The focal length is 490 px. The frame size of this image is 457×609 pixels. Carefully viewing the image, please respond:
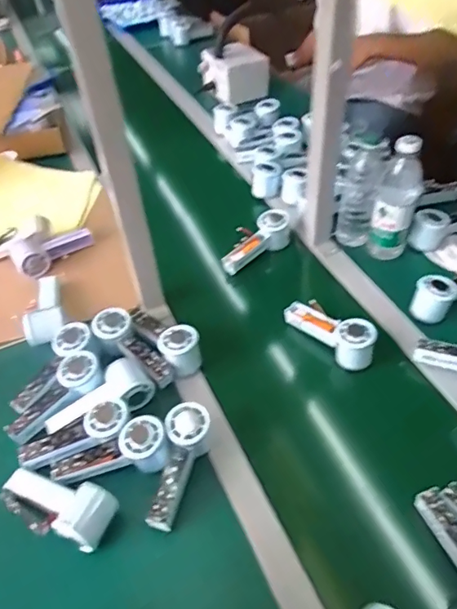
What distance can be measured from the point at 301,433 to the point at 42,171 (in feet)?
2.725

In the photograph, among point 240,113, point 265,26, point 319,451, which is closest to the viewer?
point 319,451

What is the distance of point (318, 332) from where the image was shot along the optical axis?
2.441 feet

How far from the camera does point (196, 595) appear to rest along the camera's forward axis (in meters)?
0.637

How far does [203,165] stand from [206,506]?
1.437 meters

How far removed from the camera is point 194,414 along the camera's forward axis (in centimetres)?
63.4

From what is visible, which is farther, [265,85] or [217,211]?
[217,211]

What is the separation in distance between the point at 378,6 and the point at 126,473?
4.309 ft

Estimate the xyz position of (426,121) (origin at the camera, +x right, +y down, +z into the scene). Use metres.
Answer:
(0.678, -0.628, 1.675)

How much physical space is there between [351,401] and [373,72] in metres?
1.018

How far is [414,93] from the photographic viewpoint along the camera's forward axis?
5.209ft

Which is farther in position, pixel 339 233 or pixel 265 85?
pixel 265 85

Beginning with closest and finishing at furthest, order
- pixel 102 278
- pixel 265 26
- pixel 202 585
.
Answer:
pixel 202 585 < pixel 102 278 < pixel 265 26

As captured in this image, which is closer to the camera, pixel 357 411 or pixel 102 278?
pixel 102 278

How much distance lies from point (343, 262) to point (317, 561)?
0.582 metres

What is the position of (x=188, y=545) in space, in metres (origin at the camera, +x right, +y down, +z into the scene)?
(-0.054, 0.323, 0.654)

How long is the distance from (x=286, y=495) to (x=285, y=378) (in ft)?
0.860

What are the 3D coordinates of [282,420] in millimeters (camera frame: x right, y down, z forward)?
(125, 268, 1128)

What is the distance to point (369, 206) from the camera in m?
0.865

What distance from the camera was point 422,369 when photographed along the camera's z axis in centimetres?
72.6

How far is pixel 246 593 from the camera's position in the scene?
63.0 cm

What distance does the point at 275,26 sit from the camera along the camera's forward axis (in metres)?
1.797

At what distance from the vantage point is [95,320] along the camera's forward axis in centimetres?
75.3
